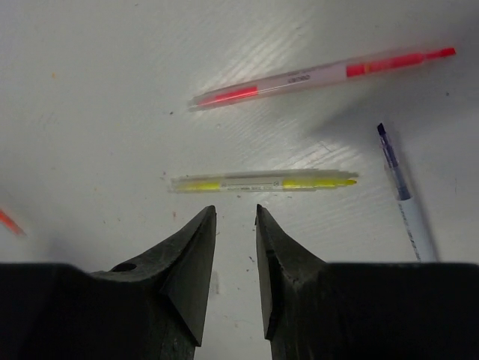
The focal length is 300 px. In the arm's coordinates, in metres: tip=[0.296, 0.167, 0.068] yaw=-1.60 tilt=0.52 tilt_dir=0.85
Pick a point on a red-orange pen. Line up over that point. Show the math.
Red-orange pen: at (323, 75)
Going straight down, the gripper lands at: (275, 162)
Gap right in the picture ≈ 0.025 m
Gap up in the picture ≈ 0.060 m
Picture right, in the arm's axes = (cos(yaw), sin(yaw)) = (cos(-1.60), sin(-1.60)) = (-0.029, -1.000)
Picture up, in the arm's axes = (-sin(yaw), cos(yaw)) = (1.000, -0.029)
Move = gap right · picture right + gap up · picture up = 0.025 · (-0.029, -1.000) + 0.060 · (1.000, -0.029) = (0.059, -0.027) m
Goal = tip + move = (0.296, 0.167) + (0.059, -0.027) = (0.355, 0.140) m
Distance to move = √(0.059² + (-0.027)²) = 0.065 m
Lined up before moving (within 0.02 m)? 0.065 ≥ 0.02, so no
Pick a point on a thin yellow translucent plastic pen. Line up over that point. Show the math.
Thin yellow translucent plastic pen: at (298, 180)
Going straight down, the gripper lands at: (275, 162)
Gap right in the picture ≈ 0.016 m
Gap up in the picture ≈ -0.010 m
Picture right, in the arm's axes = (cos(yaw), sin(yaw)) = (cos(-1.60), sin(-1.60)) = (-0.029, -1.000)
Picture up, in the arm's axes = (-sin(yaw), cos(yaw)) = (1.000, -0.029)
Move = gap right · picture right + gap up · picture up = 0.016 · (-0.029, -1.000) + (-0.010) · (1.000, -0.029) = (-0.010, -0.016) m
Goal = tip + move = (0.296, 0.167) + (-0.010, -0.016) = (0.286, 0.151) m
Distance to move = √((-0.010)² + (-0.016)²) = 0.019 m
Lined up before moving (within 0.02 m)? 0.019 < 0.02, so yes
